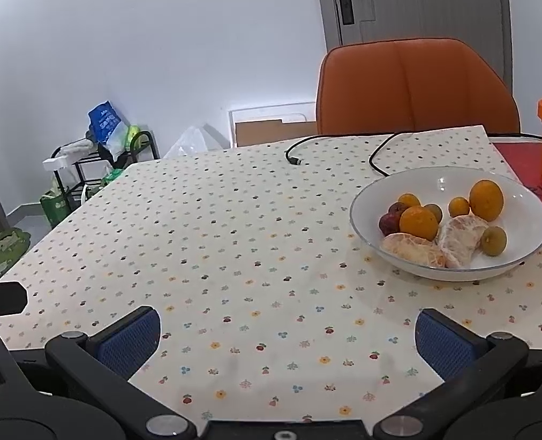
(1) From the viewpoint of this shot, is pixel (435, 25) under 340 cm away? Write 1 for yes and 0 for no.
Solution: 1
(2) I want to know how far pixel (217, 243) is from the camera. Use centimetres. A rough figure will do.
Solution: That's 47 cm.
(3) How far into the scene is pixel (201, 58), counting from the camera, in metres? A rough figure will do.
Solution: Approximately 1.88 m.
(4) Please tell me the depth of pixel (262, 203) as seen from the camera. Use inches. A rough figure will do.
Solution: It's 21 in away.
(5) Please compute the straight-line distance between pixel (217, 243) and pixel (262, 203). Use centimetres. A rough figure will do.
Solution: Close to 10 cm.
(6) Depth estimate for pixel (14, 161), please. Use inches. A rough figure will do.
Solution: Somewhere near 97 in.
